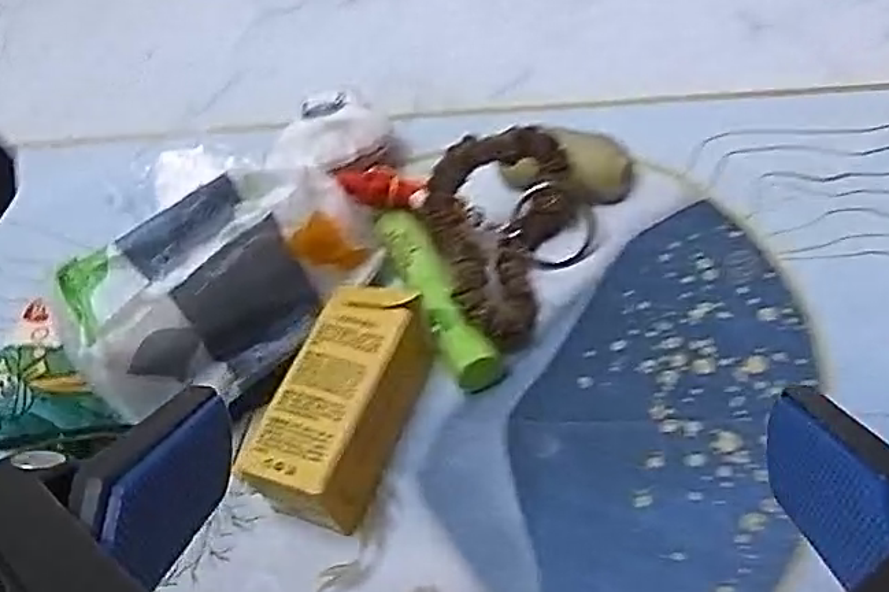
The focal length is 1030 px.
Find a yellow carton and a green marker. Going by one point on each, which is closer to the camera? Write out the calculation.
Yellow carton: pixel (317, 452), depth ≈ 30.0 cm
Green marker: pixel (477, 366), depth ≈ 33.1 cm
Depths: 30.0 < 33.1
Answer: yellow carton
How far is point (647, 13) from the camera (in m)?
0.458
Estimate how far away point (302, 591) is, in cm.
30.1
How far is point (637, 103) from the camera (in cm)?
41.7
